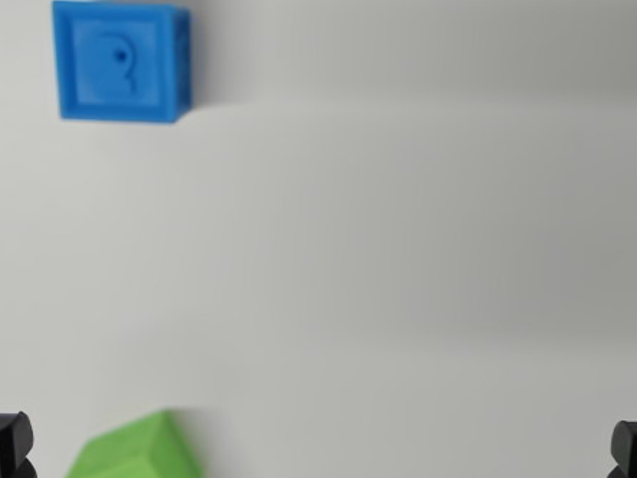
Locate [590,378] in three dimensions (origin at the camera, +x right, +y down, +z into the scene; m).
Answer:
(0.166, 0.085, 0.440)

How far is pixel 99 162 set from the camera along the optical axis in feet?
1.333

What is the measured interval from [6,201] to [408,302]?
23.5 centimetres

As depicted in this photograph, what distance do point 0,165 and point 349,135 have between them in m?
0.193

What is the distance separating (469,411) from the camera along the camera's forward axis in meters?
0.446

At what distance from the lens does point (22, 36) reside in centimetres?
38.9

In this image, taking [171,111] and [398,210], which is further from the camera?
[398,210]

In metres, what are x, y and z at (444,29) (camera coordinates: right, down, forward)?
(0.067, -0.111, 0.386)

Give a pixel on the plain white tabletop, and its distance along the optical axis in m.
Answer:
(469, 257), 0.420 m

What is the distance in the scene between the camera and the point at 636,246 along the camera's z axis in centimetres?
41.8

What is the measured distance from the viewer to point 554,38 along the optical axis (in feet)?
1.271

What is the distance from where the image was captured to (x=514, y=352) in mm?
436

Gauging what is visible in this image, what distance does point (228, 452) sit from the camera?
455mm

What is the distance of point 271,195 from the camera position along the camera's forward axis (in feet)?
1.348

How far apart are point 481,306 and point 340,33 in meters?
0.176

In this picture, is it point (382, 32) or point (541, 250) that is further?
point (541, 250)

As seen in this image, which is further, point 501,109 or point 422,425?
point 422,425

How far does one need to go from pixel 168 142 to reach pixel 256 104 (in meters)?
0.053
